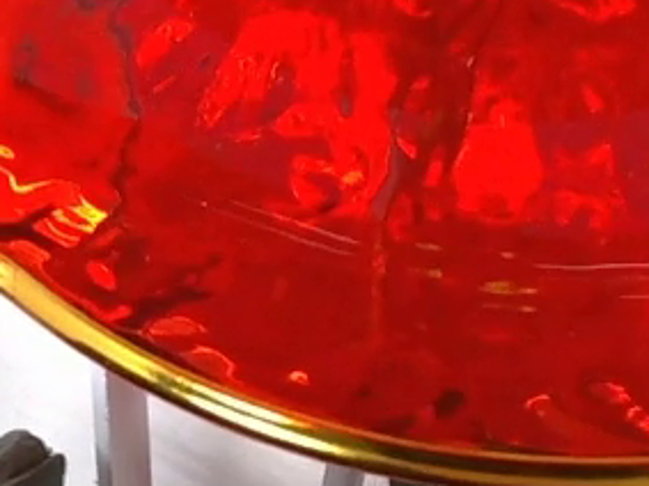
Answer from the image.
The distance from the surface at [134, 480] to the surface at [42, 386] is 3 cm.
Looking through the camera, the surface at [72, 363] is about 21 cm away.
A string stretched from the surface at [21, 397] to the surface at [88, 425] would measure 2 cm.
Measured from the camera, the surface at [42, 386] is 21 cm away.
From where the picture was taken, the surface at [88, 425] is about 21 cm away.
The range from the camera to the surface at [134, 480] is 20 cm.
